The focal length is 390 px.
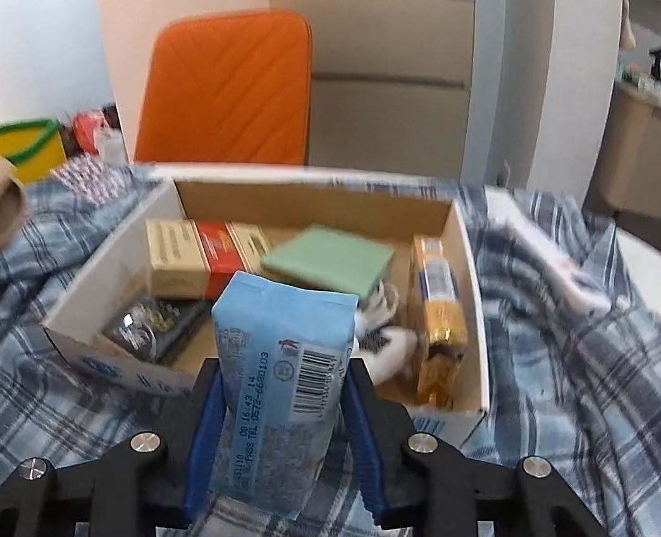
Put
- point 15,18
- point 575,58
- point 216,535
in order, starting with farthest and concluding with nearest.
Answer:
point 15,18 > point 575,58 > point 216,535

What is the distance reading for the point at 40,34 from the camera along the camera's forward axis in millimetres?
1905

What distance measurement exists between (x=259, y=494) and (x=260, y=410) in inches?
1.49

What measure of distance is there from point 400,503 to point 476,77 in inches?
62.72

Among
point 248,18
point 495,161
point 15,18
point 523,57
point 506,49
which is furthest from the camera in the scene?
point 15,18

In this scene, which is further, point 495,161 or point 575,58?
point 495,161

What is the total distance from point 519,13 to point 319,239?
50.79 inches

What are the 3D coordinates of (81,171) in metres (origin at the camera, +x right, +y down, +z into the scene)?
(-0.281, -0.113, 0.368)

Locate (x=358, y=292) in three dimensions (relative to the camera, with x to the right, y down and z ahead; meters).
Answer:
(0.016, 0.014, 0.224)

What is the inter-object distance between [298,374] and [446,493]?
0.05 meters

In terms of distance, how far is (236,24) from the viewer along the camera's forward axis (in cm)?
51.9

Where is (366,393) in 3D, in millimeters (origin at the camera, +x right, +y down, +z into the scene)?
(10, 32, 97)

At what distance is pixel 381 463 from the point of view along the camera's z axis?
7.3 cm

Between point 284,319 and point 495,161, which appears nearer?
point 284,319

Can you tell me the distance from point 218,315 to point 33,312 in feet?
0.74

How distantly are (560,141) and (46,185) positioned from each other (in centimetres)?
124.0

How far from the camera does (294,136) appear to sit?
538mm

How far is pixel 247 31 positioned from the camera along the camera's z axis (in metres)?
0.52

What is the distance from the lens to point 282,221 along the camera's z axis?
1.049 feet

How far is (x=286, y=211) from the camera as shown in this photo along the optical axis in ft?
1.03

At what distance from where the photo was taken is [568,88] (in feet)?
2.89

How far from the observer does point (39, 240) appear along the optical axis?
26.6 cm
